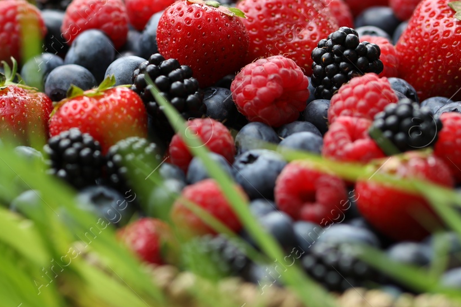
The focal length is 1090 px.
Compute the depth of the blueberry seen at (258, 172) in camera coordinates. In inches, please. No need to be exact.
11in.
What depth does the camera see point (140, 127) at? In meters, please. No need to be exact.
0.29m.
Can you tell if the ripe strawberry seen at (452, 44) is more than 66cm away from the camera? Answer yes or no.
No.
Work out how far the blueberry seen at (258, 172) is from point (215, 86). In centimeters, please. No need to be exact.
4cm.
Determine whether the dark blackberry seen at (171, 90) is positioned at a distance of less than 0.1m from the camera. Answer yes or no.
No.
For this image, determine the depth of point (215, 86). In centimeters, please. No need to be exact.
31cm.
